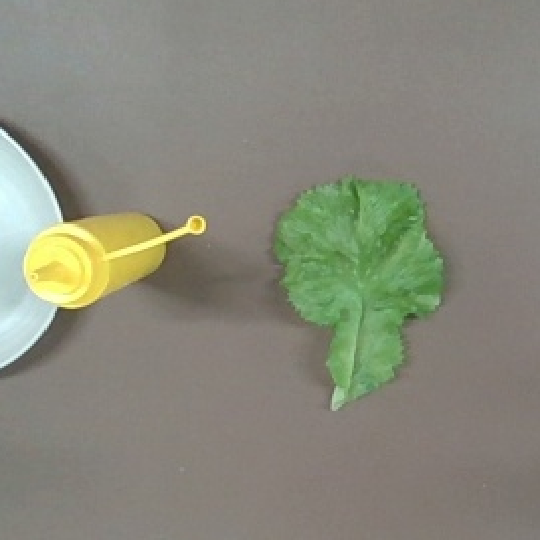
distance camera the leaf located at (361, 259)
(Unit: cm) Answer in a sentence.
Seen from the camera, the leaf located at (361, 259) lies at a depth of 55.8 cm.
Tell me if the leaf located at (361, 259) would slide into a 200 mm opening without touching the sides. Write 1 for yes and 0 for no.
1
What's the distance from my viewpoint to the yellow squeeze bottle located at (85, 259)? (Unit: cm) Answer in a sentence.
The camera is separated from the yellow squeeze bottle located at (85, 259) by 42.1 cm.
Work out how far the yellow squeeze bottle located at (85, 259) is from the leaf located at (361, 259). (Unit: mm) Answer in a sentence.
The actual distance between the yellow squeeze bottle located at (85, 259) and the leaf located at (361, 259) is close to 202 mm.
